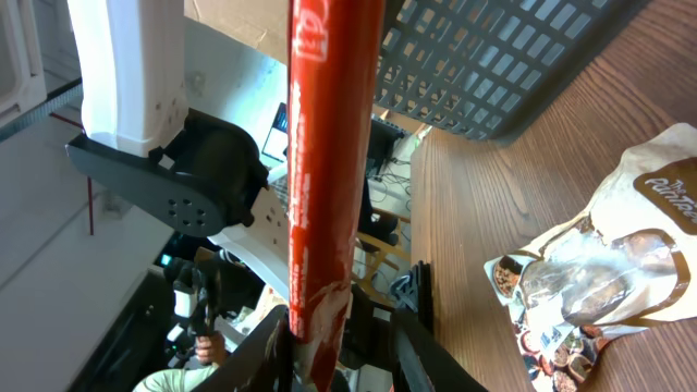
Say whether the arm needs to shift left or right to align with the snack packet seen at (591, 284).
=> Right
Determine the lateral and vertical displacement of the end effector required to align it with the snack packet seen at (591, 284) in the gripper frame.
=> Right by 192 mm, down by 107 mm
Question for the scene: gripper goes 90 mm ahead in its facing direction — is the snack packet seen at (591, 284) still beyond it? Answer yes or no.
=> Yes
